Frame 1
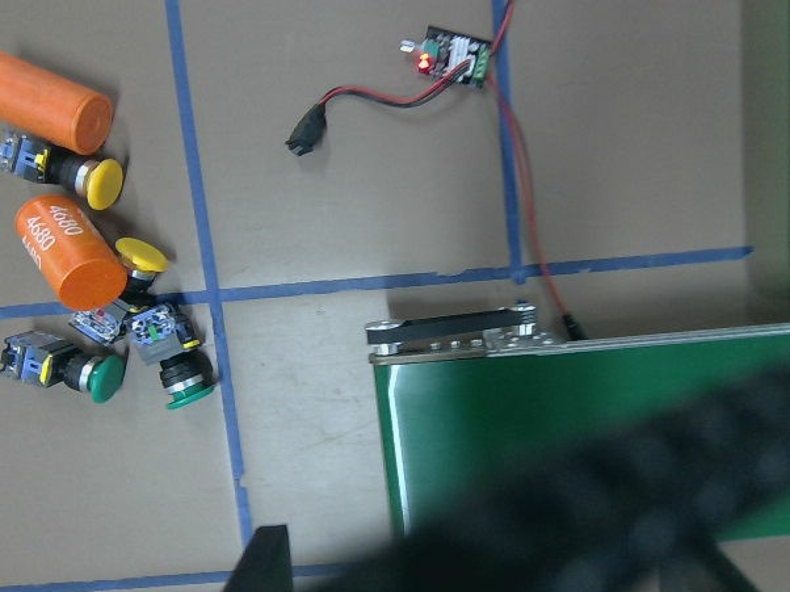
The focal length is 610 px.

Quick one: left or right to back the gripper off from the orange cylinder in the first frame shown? right
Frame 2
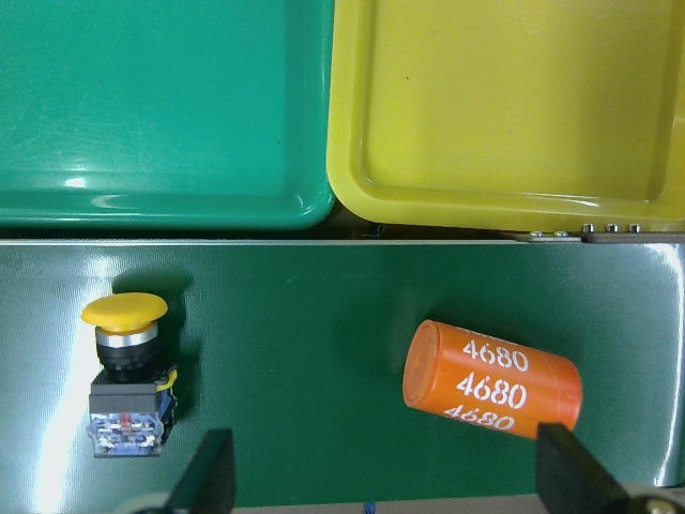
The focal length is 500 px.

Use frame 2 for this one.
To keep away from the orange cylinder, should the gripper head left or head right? left
